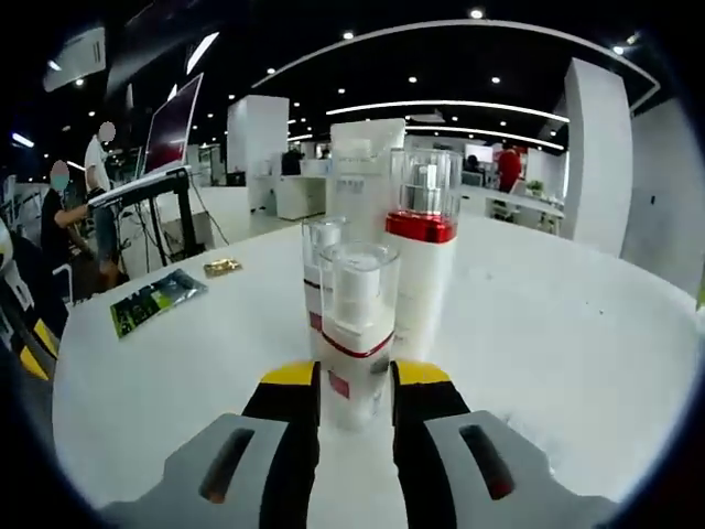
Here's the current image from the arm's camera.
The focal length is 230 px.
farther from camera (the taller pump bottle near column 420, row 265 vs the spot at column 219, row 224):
The spot at column 219, row 224.
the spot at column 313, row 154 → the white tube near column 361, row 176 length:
17 ft.
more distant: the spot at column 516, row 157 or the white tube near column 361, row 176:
The spot at column 516, row 157.
